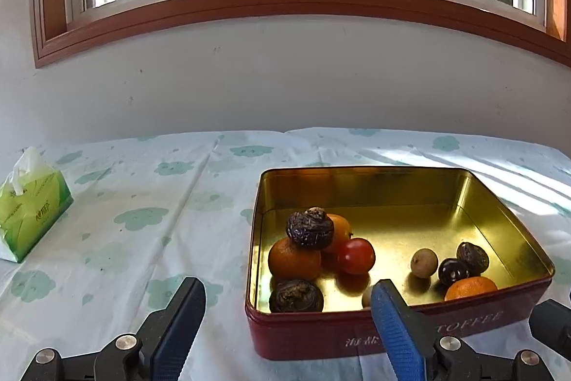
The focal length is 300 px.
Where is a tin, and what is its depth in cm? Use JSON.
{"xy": [326, 336], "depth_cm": 16.2}
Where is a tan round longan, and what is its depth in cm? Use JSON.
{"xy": [424, 262], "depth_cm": 22.5}
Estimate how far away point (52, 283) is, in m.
0.22
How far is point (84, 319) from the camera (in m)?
0.19
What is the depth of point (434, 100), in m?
0.60
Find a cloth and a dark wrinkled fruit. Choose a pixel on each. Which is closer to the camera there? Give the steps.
Cloth: pixel (139, 225), depth ≈ 30.6 cm
Dark wrinkled fruit: pixel (310, 228), depth ≈ 21.4 cm
Comparison: 21.4 < 30.6
Answer: dark wrinkled fruit
